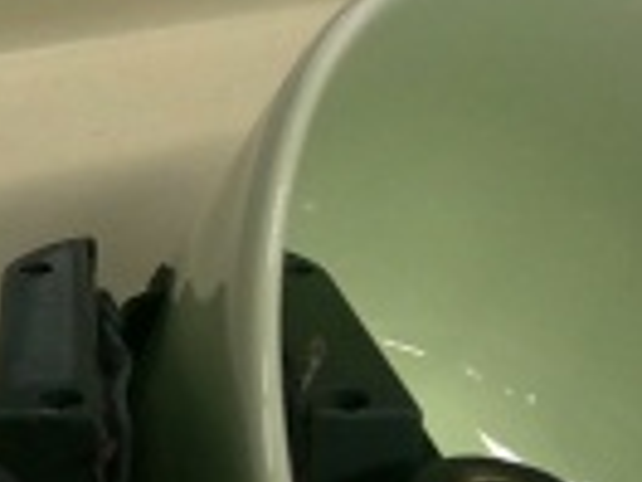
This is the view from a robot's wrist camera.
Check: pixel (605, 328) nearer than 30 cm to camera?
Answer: Yes
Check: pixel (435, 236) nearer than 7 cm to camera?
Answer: No
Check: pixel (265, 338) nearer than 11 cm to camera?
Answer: Yes
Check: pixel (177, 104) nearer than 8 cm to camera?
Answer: No
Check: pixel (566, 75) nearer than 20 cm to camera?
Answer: Yes
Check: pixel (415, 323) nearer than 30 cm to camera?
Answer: Yes
